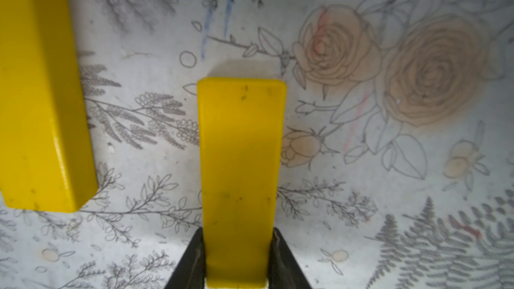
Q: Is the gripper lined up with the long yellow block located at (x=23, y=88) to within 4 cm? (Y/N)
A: N
